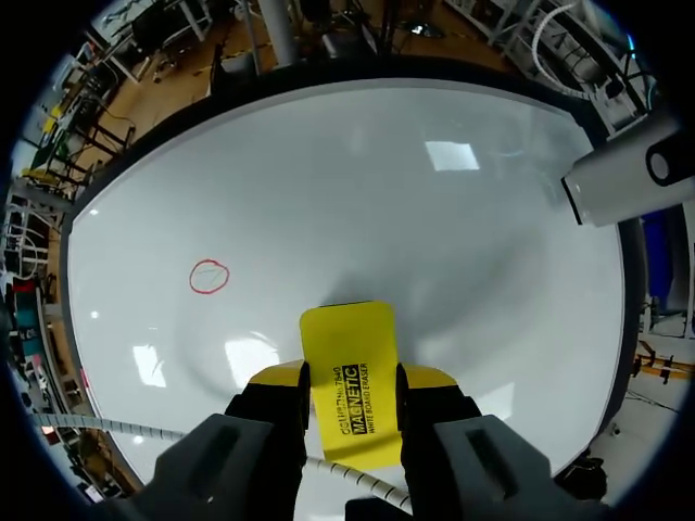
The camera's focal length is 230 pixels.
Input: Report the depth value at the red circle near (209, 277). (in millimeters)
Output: 150mm.
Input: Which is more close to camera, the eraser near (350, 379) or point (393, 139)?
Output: That would be the eraser near (350, 379).
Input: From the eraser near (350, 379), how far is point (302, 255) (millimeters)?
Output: It comes to 86mm.
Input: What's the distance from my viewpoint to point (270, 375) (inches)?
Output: Somewhere near 3.3in.
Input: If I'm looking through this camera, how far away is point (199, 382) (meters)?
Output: Its depth is about 0.144m.
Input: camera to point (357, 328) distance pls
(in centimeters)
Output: Point (357, 328) sits about 10.4cm away.
